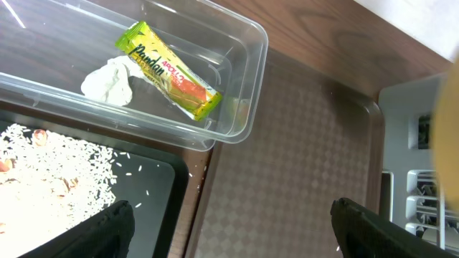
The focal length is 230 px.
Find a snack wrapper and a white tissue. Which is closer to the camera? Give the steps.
Snack wrapper: pixel (183, 88), depth ≈ 29.7 cm
White tissue: pixel (105, 88), depth ≈ 24.7 cm
Comparison: 24.7 < 29.7
Closer: white tissue
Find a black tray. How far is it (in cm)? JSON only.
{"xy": [161, 178], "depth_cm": 28.7}
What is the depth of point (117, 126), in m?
0.27
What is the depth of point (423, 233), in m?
0.33
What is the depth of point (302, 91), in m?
0.39
